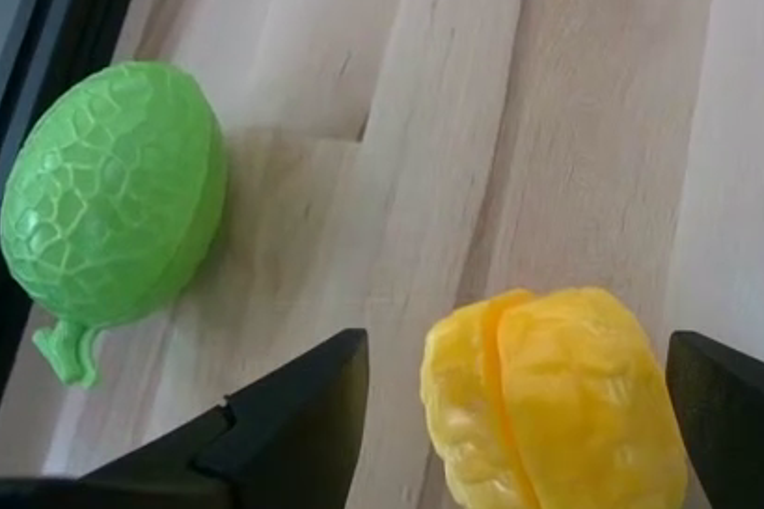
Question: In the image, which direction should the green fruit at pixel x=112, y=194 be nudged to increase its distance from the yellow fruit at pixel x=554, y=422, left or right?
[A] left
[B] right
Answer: A

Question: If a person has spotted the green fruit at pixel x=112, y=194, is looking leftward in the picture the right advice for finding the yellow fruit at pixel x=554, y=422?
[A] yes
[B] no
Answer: B

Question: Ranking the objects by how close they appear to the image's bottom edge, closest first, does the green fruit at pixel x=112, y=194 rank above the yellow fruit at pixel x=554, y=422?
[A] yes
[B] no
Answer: B

